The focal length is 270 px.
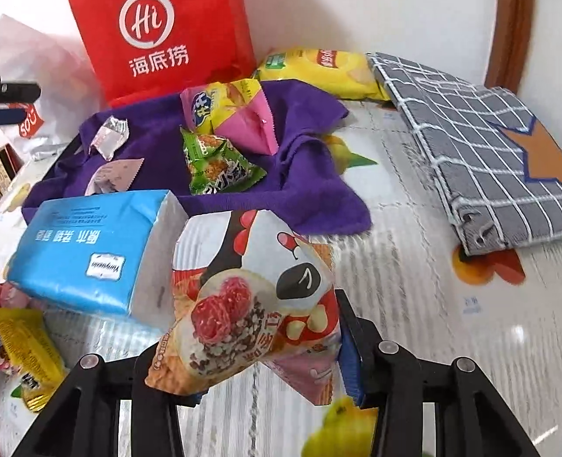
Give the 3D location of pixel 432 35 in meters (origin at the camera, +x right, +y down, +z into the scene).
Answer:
(0.260, -0.330, 0.316)

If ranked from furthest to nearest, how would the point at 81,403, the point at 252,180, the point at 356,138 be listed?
the point at 356,138
the point at 252,180
the point at 81,403

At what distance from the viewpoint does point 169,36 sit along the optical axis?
0.248 metres

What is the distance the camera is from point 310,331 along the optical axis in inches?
3.18

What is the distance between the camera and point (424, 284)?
0.164m

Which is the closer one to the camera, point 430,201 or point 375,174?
point 430,201

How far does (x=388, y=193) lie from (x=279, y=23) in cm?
33.0

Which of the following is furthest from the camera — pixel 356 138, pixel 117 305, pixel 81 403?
pixel 356 138

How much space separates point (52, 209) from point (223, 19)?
26.6 centimetres

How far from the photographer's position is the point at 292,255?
0.266 feet

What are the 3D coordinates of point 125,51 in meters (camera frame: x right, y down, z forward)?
(-0.210, -0.240, 0.259)

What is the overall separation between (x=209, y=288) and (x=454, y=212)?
0.187 m

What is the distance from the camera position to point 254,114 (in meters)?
0.250

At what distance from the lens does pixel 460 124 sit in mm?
248

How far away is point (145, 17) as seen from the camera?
22.3 cm

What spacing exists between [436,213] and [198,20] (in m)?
0.326

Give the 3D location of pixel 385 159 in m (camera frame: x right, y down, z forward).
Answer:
(0.101, -0.066, 0.242)

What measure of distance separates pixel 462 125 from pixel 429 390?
306mm

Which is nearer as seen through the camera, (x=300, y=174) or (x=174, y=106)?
(x=300, y=174)

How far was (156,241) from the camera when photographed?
146 millimetres

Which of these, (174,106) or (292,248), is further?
(174,106)

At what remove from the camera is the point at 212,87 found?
22.7cm

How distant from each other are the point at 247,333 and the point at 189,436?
0.115 metres
